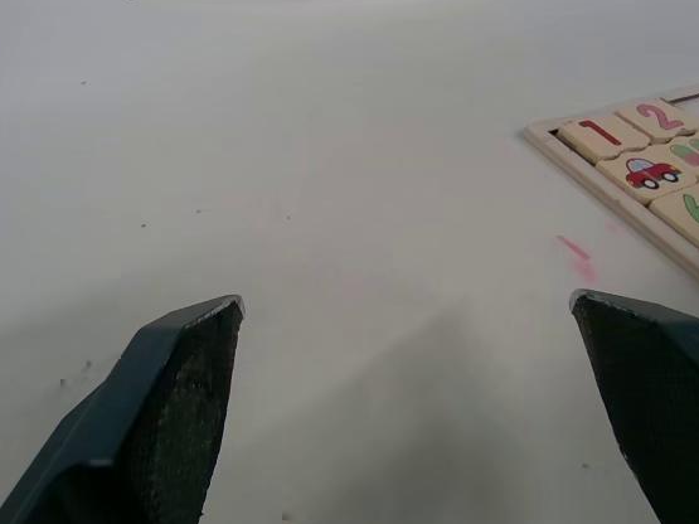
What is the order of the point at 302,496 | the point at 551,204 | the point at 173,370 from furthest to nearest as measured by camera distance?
the point at 551,204 → the point at 302,496 → the point at 173,370

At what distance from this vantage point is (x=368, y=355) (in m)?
0.14

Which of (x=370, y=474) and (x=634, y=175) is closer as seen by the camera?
(x=370, y=474)

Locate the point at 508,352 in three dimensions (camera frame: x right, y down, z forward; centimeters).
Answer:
(4.6, 2.6, 14.3)

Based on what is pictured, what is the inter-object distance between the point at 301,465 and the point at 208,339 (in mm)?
49

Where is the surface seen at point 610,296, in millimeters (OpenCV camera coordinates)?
(51, 7, 94)

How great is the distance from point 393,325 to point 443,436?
0.04 meters

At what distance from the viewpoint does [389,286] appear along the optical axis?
15.7 centimetres

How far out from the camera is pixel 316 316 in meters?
0.15

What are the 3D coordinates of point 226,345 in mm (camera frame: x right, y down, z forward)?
(-23, 15, 92)

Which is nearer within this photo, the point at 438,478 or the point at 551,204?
the point at 438,478

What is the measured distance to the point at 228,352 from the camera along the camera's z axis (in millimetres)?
94

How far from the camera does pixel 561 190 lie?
0.20 m

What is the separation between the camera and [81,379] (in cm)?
12.8

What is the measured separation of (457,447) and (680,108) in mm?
240

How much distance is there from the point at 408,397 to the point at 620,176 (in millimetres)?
138

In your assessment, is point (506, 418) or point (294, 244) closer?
point (506, 418)

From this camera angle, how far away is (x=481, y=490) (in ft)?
0.38

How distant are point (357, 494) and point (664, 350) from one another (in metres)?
0.07

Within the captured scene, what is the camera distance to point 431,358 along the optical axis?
0.14m

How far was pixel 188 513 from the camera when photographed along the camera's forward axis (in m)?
0.07

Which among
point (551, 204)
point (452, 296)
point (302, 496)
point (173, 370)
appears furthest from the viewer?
point (551, 204)

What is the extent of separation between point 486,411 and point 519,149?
0.13 m
